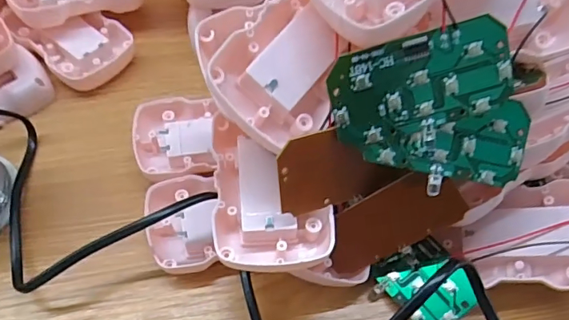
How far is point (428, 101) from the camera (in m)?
0.202
